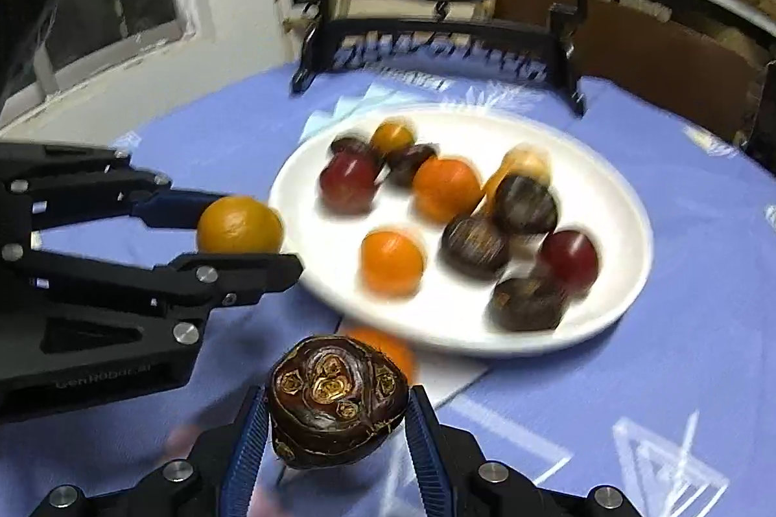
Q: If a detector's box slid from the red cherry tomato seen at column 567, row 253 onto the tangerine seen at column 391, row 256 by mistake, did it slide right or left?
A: Left.
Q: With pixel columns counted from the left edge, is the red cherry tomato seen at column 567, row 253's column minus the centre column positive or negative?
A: Positive.
